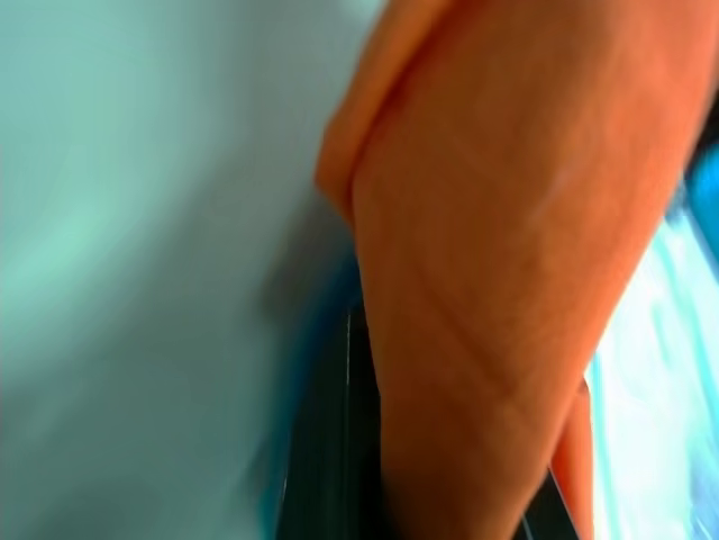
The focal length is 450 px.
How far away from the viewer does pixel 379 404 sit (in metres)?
0.061

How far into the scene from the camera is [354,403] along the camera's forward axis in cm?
6.1

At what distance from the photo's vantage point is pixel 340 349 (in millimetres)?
69

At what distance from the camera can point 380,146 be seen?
65 mm

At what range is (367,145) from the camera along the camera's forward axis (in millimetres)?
67

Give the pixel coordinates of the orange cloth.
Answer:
[494, 246]

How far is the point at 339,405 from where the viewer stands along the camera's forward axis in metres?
0.061

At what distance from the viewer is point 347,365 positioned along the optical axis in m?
0.066
